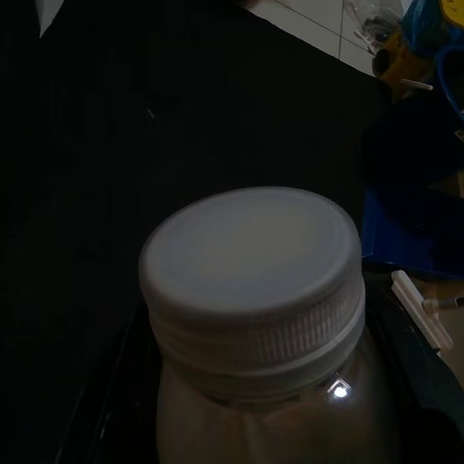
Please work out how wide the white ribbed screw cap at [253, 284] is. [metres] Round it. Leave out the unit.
0.04
